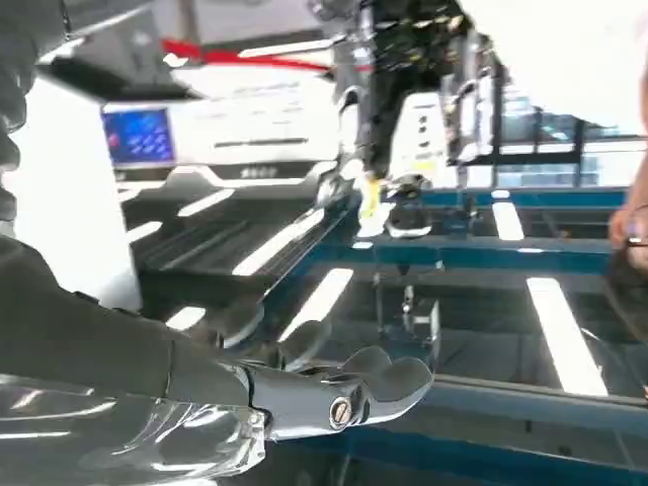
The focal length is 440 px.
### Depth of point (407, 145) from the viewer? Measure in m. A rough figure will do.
1.78 m

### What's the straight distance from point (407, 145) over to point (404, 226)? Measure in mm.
357 mm

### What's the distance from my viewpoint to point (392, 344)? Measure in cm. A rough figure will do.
213 cm

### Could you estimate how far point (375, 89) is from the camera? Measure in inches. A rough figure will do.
71 in

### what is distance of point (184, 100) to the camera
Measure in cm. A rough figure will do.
130 cm

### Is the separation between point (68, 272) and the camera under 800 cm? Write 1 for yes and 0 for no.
1

